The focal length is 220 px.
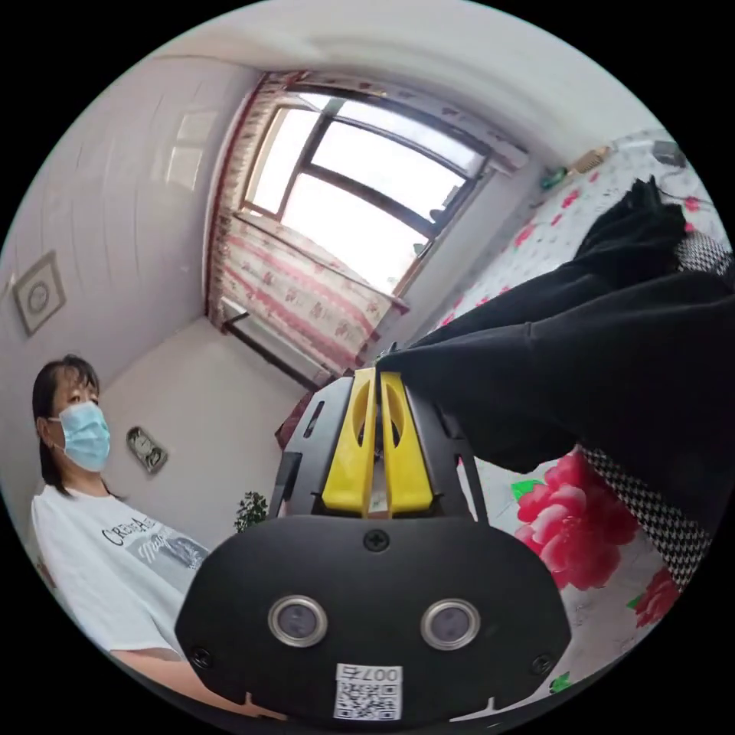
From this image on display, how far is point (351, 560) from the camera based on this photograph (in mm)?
41

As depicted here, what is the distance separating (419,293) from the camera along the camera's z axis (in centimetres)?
189.5

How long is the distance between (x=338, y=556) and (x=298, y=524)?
0.014 meters

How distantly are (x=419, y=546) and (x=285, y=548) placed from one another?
34mm

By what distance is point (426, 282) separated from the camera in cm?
181.0

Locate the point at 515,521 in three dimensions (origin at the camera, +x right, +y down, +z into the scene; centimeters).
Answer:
(27.6, 26.9, 27.9)

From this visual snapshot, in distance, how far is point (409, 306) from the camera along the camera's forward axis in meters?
1.993

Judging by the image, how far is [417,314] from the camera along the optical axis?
2.018m

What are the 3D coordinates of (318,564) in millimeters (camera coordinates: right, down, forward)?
(-11, 46, 40)

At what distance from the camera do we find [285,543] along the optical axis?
0.043 meters

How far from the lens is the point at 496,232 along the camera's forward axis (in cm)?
135.9

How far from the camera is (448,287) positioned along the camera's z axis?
1780 millimetres

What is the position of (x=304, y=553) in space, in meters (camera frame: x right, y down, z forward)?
(-0.015, 0.045, 0.042)

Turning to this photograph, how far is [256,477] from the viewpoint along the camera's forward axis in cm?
208.2
